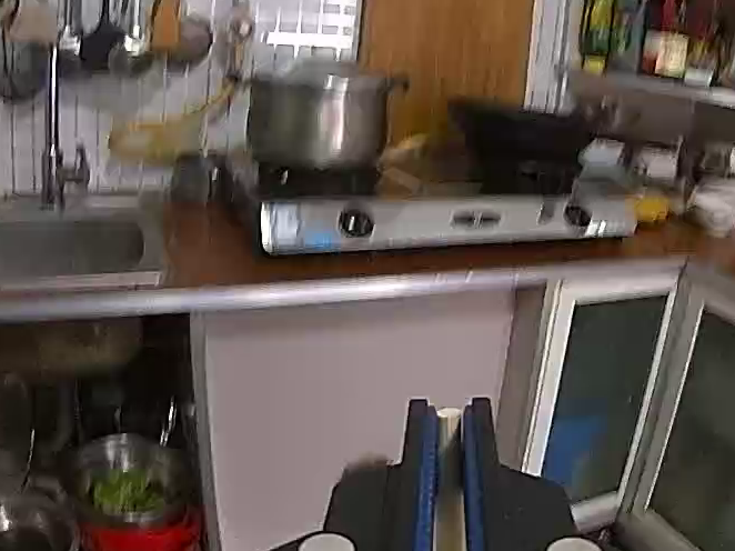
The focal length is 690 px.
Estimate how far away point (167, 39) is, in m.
1.18
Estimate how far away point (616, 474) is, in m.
1.43
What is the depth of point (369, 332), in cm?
107.7
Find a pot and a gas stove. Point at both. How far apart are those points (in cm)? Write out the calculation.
Pot: at (321, 113), depth ≈ 106.8 cm
Gas stove: at (432, 203), depth ≈ 108.9 cm
Gap in the image plane ≈ 22.8 cm
Depth gap = 108.9 − 106.8 = 2.1 cm
Straight-line distance = √(gap in the image plane² + depth gap²) = √(22.8² + 2.1²) = 22.9 cm
